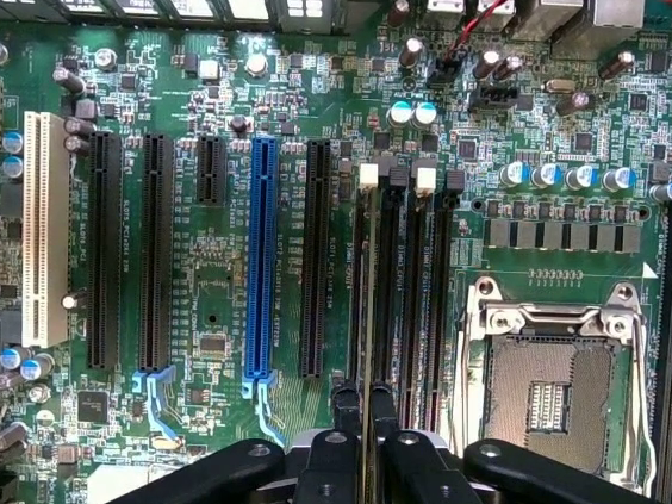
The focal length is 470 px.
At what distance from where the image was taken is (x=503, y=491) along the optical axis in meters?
0.095

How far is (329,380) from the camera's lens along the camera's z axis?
184 mm

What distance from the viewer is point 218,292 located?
0.183 metres

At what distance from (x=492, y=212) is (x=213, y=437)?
0.465 feet

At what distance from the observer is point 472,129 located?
0.605ft

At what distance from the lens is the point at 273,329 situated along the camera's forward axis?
0.600 ft

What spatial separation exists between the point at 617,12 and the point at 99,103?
0.609ft

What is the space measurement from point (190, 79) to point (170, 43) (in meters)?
0.015

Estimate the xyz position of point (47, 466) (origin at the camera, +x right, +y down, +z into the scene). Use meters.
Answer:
(-0.116, 0.086, 0.180)

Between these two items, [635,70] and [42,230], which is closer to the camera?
[42,230]

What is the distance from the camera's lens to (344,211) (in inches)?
7.22

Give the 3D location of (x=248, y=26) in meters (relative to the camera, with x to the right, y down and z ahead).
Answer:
(-0.033, -0.086, 0.180)

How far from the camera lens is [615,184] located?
18.0 cm

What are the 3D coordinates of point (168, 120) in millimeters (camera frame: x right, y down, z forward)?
(-65, -51, 181)

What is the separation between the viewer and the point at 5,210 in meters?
0.175

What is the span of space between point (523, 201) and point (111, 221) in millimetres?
159

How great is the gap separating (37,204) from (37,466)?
0.344 ft

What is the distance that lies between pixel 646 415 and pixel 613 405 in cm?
1.5

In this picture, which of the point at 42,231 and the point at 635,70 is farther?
the point at 635,70

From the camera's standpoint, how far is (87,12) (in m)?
0.172
